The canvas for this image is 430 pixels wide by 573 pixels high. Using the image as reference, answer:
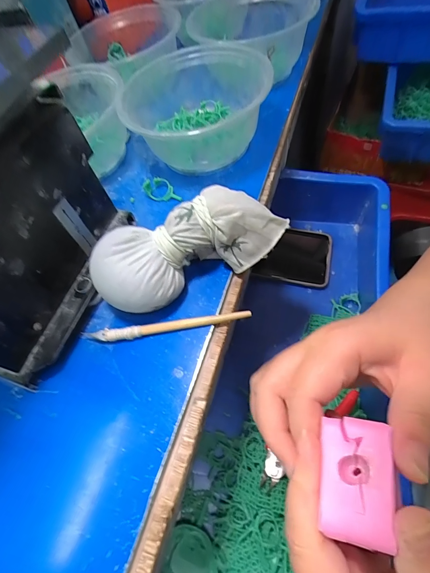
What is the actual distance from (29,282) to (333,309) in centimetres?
31.0

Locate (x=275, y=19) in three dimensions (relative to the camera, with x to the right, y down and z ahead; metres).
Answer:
(0.075, -0.327, 0.385)

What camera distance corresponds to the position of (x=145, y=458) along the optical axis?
0.189 meters

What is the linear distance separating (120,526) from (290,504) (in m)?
0.103

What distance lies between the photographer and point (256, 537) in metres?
0.267

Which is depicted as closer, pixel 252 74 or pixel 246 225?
pixel 246 225

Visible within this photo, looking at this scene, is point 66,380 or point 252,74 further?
point 252,74

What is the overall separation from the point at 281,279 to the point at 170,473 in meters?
0.257

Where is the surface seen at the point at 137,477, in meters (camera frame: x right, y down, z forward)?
(-0.045, 0.112, 0.184)

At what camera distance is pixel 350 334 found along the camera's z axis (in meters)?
0.167

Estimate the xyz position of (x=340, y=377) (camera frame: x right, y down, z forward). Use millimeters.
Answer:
(62, 45, 156)

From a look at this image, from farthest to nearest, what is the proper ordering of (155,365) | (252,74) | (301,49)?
(301,49)
(252,74)
(155,365)

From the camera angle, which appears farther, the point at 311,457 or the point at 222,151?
the point at 222,151

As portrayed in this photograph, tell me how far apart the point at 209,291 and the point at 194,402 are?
0.079 m

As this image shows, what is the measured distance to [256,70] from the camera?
0.926 feet

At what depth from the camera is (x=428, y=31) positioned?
1.472 ft

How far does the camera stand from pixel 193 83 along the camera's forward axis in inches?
12.58

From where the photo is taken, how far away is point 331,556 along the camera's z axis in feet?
0.405

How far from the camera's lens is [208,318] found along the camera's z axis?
22.4 centimetres

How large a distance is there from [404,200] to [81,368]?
0.637 meters

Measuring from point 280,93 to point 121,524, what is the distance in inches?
15.97

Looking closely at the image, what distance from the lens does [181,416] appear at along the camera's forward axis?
0.197m

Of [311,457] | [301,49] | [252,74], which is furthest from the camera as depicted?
[301,49]
